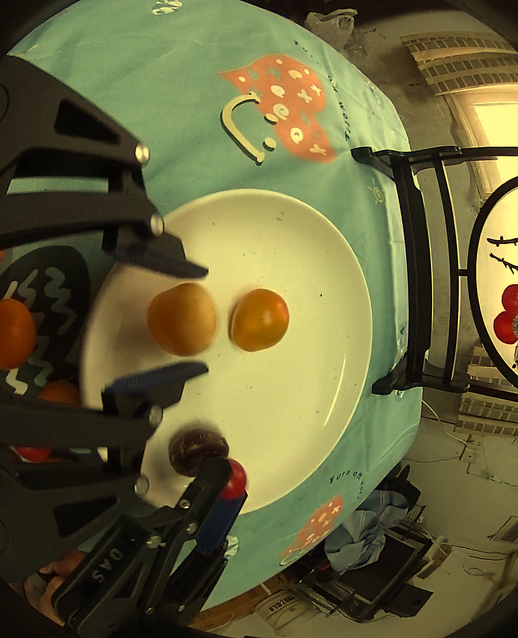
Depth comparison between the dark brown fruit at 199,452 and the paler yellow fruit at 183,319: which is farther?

The dark brown fruit.

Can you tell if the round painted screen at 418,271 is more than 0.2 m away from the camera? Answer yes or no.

Yes.

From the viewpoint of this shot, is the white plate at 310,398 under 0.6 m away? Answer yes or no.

Yes.

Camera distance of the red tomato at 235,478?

Around 0.13 m.

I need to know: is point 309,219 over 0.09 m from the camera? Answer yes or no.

Yes.

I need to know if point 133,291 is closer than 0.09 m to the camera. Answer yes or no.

No.

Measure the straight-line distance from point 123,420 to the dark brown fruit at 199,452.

Around 0.10 m.

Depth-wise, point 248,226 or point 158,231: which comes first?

Point 158,231.

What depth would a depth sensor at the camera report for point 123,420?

Around 0.06 m.

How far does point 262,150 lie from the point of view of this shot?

Around 0.17 m.

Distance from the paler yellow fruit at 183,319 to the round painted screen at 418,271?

Around 0.34 m.

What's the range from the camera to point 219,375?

Around 0.17 m.

